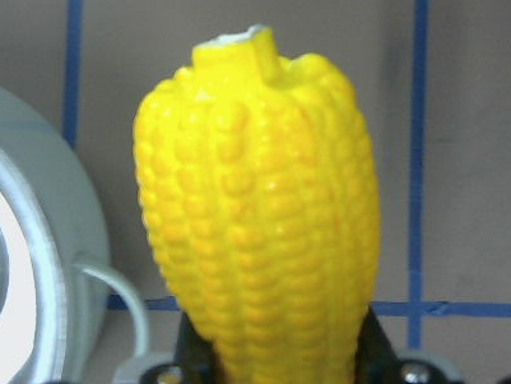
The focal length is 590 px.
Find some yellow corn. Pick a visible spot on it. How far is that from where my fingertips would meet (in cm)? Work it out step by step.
Where the fingertips would meet: pixel (274, 326), depth: about 16.0 cm
Yellow corn: pixel (255, 156), depth: about 9.9 cm
Forward = object depth - fingertip depth = 9.9 - 16.0 = -6.1 cm
Right of the fingertips: about -0.8 cm
Down from the fingertips: about -5.1 cm
Total distance = sqrt(forward^2 + right^2 + down^2) = sqrt((-6.1)^2 + (-0.8)^2 + (-5.1)^2) = 8.0 cm
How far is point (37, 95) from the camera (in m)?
0.401
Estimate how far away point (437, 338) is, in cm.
41.8
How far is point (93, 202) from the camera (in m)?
0.360
